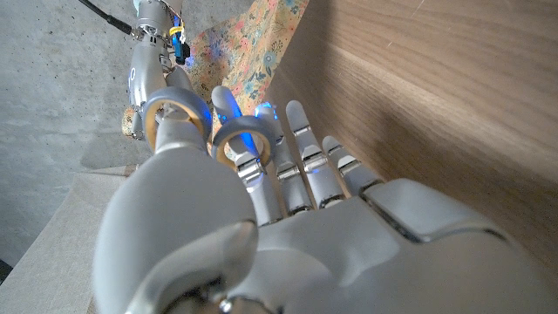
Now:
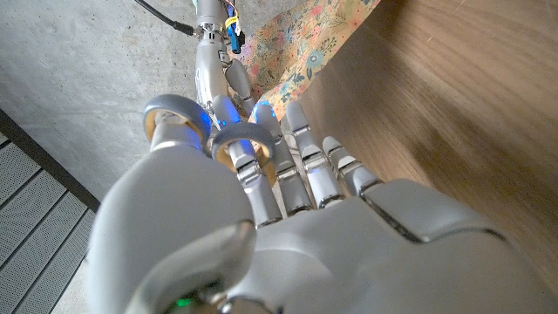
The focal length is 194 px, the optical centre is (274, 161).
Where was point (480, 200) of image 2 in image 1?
[462, 194]
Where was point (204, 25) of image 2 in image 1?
[145, 27]
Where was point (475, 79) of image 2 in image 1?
[441, 76]
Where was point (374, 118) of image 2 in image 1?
[338, 126]
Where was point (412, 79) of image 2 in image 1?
[376, 84]
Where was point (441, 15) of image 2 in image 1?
[399, 21]
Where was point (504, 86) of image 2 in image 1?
[471, 78]
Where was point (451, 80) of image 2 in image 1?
[415, 80]
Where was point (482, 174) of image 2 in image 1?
[460, 167]
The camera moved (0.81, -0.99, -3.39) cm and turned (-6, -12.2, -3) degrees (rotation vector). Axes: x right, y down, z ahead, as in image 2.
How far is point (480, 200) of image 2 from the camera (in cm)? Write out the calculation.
Same point in image 1: (462, 194)
Lens distortion: small
Without the rotation = (462, 194) rotated by (6, 12.2, 3) degrees = (557, 193)
Parallax in x = 557 − 480 = 77 px
Pixels from centre = 557 − 274 = 283 px
Depth = (focal length × move right − pixels from centre × move ahead) / parallax = (194 × 0.81 − 283 × (-3.39)) / 77 = (157.14 − (-959.37)) / 77 = 1116.51 / 77 = 14.5 cm
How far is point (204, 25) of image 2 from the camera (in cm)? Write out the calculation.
Same point in image 1: (145, 27)
Lens distortion: small, but non-square pixels can throw off triangulation
Depth ≈ 34.8 cm
